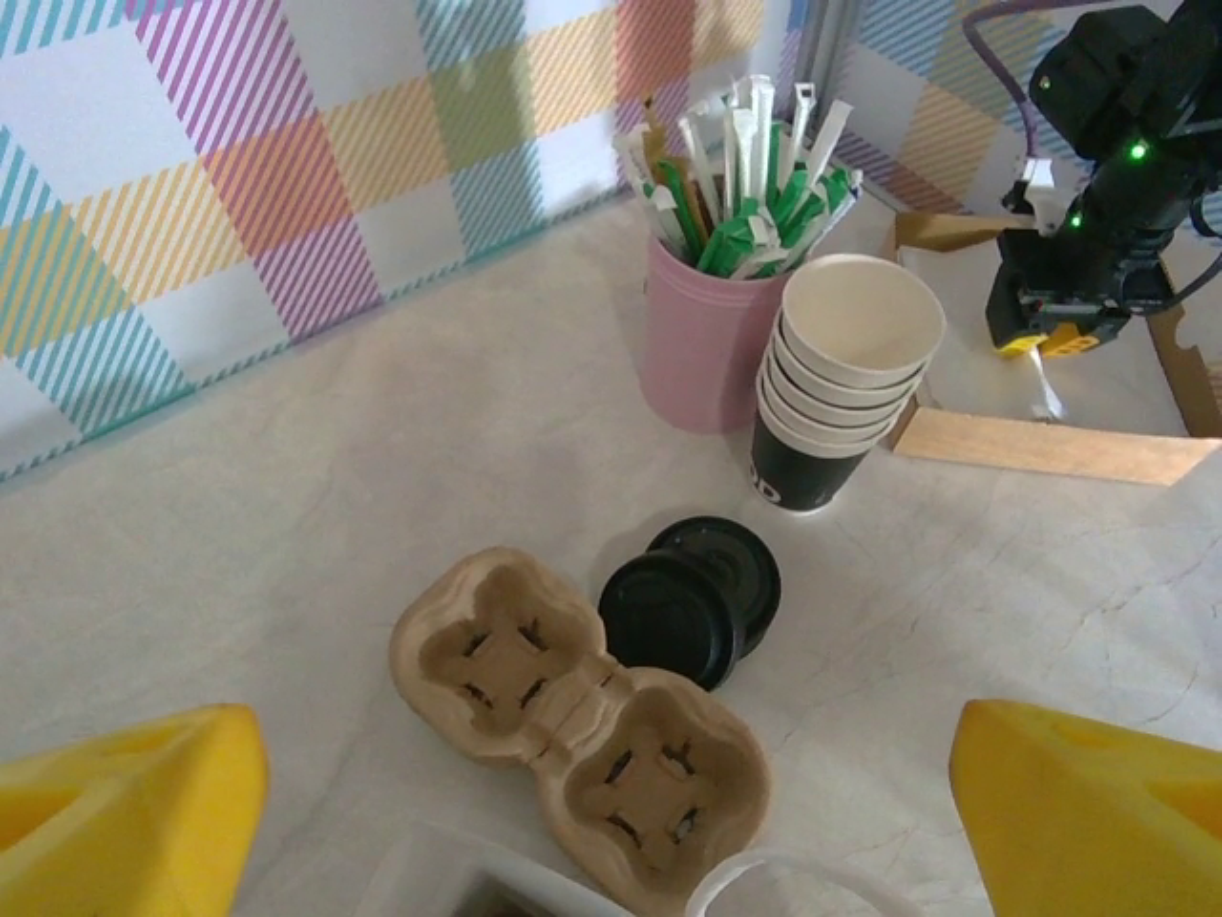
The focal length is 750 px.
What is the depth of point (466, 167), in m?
0.635
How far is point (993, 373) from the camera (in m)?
0.575
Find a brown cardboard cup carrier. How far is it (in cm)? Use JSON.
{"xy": [573, 707], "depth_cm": 39.4}
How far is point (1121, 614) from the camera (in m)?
0.496
